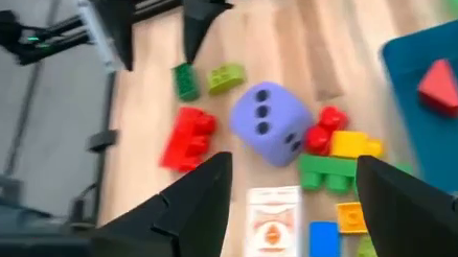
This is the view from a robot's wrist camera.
(1) Which side of the image should the small blue brick at (323, 231) move toward to become horizontally centred?
Solution: Left
(2) Advancing 0.31 m: do the gripper fingertips pass the small blue brick at (323, 231)?
Solution: Yes
(3) Which vertical direction in the image leads the gripper toward the small blue brick at (323, 231)?
Solution: Down
(4) Is the white card pack within reach for the gripper fingertips if they can only go 0.22 m in a straight line?
Solution: No
